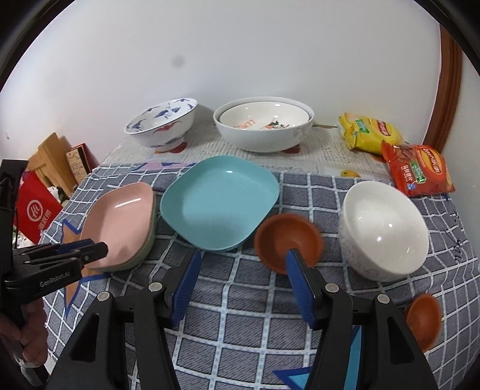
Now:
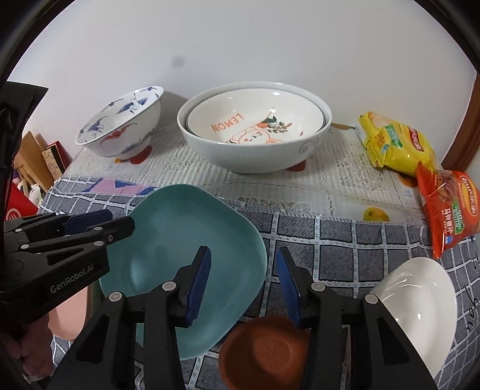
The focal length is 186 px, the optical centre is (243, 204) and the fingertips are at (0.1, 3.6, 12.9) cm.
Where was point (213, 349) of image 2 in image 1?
[246, 252]
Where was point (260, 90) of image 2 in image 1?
[267, 103]
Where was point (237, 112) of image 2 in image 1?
[250, 118]
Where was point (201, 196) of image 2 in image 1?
[236, 161]
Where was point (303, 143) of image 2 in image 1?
[295, 129]
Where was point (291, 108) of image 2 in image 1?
[288, 114]
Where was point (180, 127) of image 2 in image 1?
[219, 123]
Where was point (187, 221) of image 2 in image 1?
[225, 177]
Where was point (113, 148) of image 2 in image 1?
[161, 139]
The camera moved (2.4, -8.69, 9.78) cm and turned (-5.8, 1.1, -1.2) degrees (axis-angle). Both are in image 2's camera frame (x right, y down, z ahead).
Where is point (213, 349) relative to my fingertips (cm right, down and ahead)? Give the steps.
Match in image 1: (246, 252)
Lens distortion: too large to triangulate
Depth by eye ≈ 11.7 cm
Right of the camera ≈ -2.5 cm
Down from the camera ≈ 12.0 cm
From the fingertips = (right, down, depth) - fingertips = (-2.5, 12.0, 11.7) - (0.1, 3.6, 12.9) = (-2.6, 8.4, -1.2) cm
Between the fingers? no
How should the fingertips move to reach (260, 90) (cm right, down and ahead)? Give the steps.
Match in image 1: (267, 103)
Lens distortion: too large to triangulate
Depth by eye ≈ 26.5 cm
Right of the camera ≈ 2.8 cm
Down from the camera ≈ -18.9 cm
From the fingertips = (right, down, depth) - fingertips = (2.8, -18.9, 26.5) - (0.1, 3.6, 12.9) = (2.7, -22.5, 13.6) cm
Between the fingers? no
